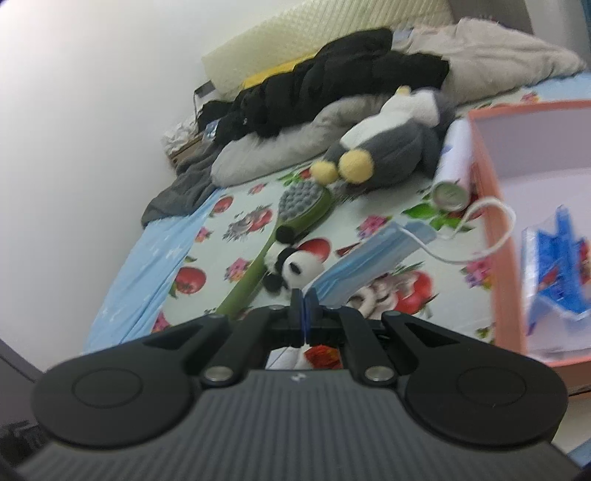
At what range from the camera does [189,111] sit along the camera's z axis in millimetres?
1903

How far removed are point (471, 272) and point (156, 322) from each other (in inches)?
18.73

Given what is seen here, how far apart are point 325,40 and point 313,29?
0.117 m

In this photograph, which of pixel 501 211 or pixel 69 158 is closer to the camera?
pixel 501 211

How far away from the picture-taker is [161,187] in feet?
5.717

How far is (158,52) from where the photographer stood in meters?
1.637

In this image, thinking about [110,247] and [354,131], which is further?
[110,247]

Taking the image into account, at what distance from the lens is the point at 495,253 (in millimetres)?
227

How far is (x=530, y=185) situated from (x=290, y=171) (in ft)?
1.778

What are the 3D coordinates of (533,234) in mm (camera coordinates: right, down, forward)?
(268, 7, 230)

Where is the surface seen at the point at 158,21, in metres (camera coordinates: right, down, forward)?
(-1.133, -1.654, 1.498)

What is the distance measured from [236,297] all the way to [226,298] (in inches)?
0.63

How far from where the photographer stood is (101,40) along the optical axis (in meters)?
1.176

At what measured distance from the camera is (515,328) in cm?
12.4

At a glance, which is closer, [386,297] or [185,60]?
[386,297]

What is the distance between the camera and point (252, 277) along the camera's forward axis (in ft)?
1.384

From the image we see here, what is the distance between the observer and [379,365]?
0.059 meters

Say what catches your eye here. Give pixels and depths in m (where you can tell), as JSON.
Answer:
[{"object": "spray can", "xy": [453, 174], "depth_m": 0.333}, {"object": "orange box", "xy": [495, 237]}, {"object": "blue face mask", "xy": [369, 259]}]
